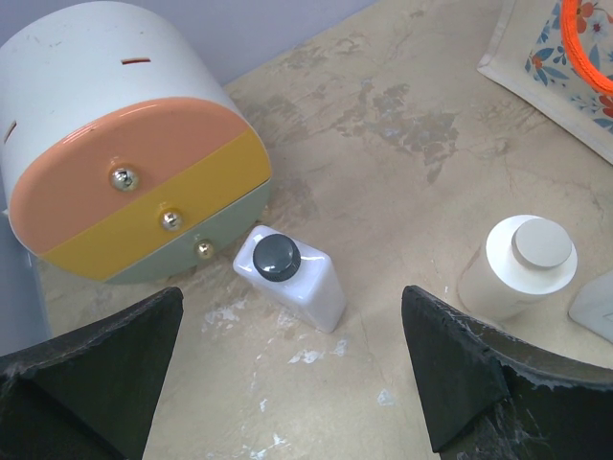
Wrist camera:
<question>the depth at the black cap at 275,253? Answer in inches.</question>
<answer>11.1 in</answer>
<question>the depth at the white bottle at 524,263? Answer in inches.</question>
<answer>11.1 in</answer>
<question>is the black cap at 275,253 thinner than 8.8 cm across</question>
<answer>yes</answer>
